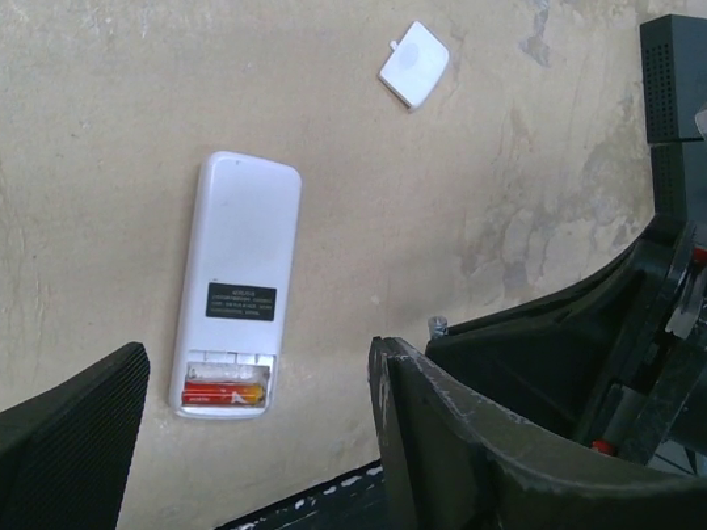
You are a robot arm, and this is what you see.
Q: Which has more distance from the camera: the surface at column 663, row 294 or the surface at column 525, row 50?
A: The surface at column 525, row 50
Q: Which has more distance from the camera: the surface at column 173, row 503 or the surface at column 392, row 367?
A: The surface at column 173, row 503
Q: Which has more distance from the camera: the surface at column 109, row 301 or the surface at column 538, row 226?
A: The surface at column 538, row 226
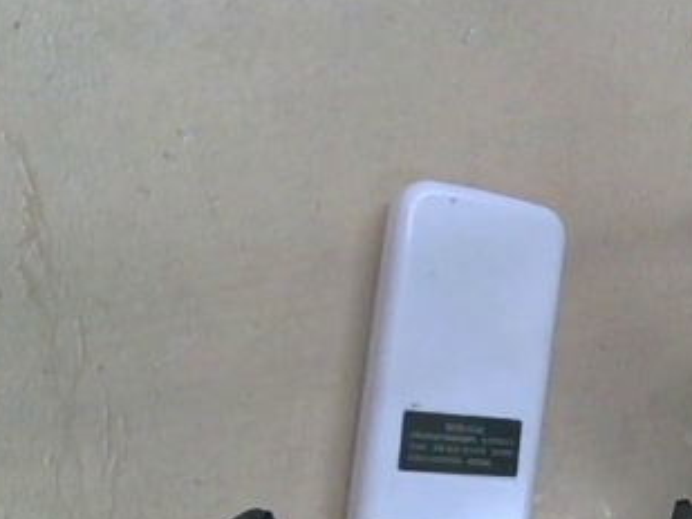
Q: Which has more distance from the camera: the surface at column 686, row 356 or the surface at column 189, row 343?
A: The surface at column 686, row 356
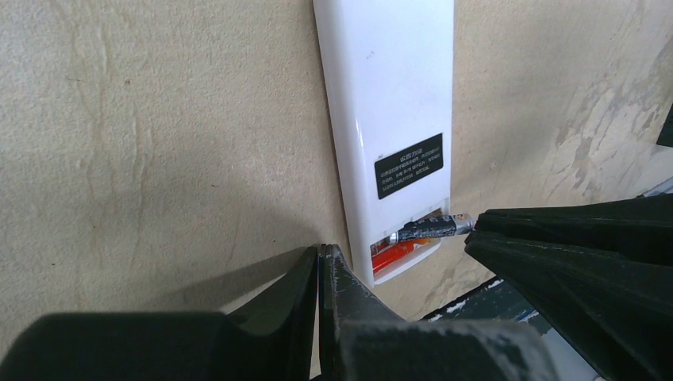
Q: Which has more distance from the camera: the surface at column 405, row 183 or the surface at column 222, row 165?
A: The surface at column 405, row 183
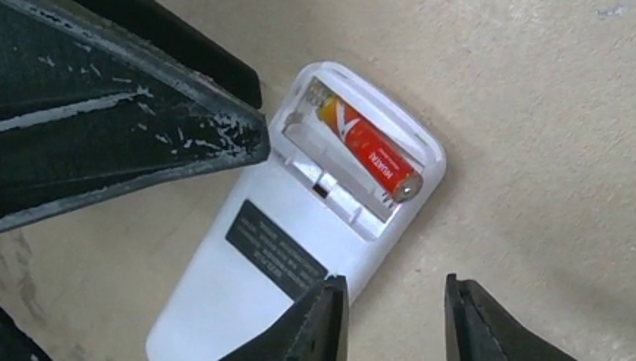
Q: Which has more distance from the camera: the surface at column 242, row 355 or the surface at column 115, row 31?
A: The surface at column 115, row 31
